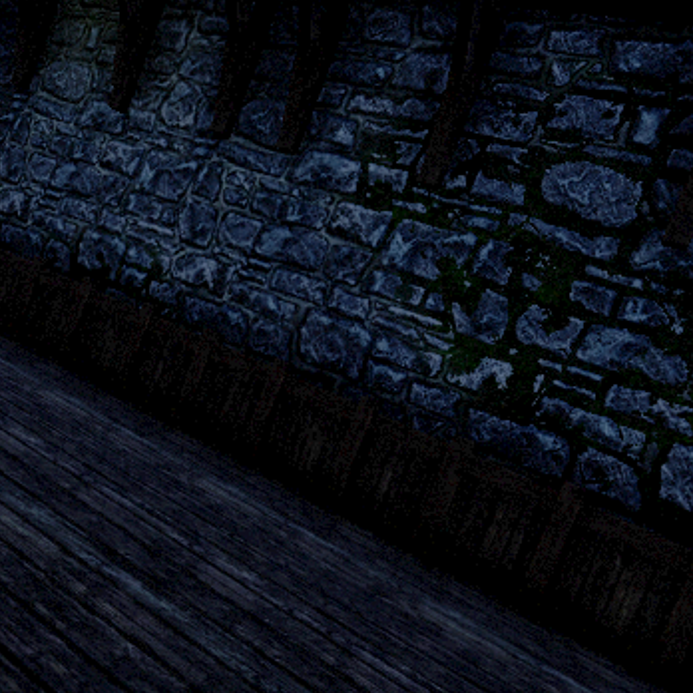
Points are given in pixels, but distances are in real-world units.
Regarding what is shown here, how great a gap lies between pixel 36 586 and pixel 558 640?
378 cm

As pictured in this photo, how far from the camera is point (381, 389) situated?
20.7 ft

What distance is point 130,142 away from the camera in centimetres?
803

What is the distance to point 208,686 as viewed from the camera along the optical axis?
8.24ft

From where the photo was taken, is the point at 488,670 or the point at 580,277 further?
the point at 580,277

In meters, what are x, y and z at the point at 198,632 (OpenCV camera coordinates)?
(-0.69, 1.32, 2.87)

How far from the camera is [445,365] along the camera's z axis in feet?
20.0

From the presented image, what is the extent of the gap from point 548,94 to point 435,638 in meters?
4.84

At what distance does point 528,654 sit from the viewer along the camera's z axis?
14.0 feet

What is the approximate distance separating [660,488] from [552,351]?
4.57 feet

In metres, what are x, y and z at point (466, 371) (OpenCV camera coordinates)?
(1.10, 0.24, 6.01)

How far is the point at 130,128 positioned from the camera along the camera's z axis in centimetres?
807

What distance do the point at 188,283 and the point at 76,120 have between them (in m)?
3.12

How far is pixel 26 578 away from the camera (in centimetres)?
273

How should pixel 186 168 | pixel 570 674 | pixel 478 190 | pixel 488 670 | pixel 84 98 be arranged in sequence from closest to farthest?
pixel 488 670, pixel 570 674, pixel 478 190, pixel 186 168, pixel 84 98

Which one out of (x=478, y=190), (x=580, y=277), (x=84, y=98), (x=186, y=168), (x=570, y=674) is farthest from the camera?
(x=84, y=98)

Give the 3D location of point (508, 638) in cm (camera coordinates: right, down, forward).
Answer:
(110, 201, 440)

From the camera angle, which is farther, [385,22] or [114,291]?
[114,291]

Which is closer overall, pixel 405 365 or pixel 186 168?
pixel 405 365

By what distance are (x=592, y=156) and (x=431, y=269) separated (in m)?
1.70

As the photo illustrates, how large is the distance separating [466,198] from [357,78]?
188cm

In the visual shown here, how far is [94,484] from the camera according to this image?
163 inches

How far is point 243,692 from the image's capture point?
2.57 metres
